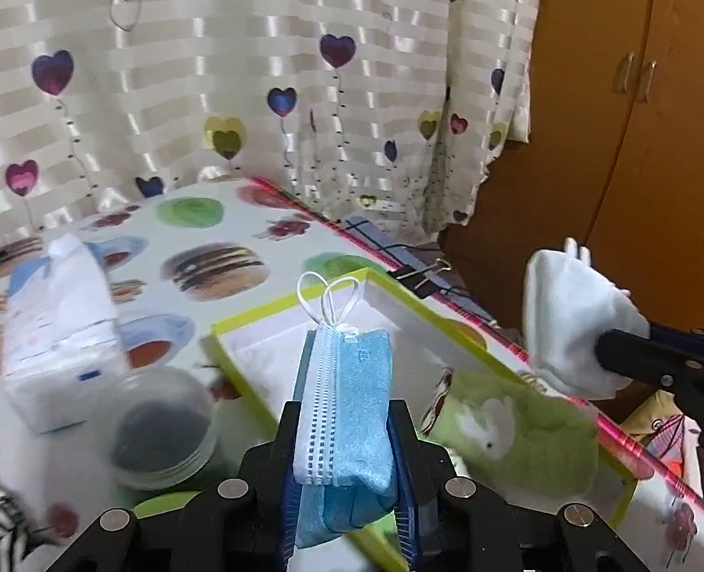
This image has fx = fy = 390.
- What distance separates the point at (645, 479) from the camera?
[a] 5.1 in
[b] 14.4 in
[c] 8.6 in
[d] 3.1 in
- [c]
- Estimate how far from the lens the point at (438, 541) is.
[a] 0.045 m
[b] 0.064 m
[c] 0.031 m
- [b]
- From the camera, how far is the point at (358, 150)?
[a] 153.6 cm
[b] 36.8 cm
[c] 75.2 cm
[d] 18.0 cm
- [c]
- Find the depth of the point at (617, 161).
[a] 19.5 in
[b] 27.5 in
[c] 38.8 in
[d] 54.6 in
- [b]
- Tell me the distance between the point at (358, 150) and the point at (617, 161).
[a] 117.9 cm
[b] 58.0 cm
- [b]
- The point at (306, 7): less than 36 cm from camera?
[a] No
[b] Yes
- [a]
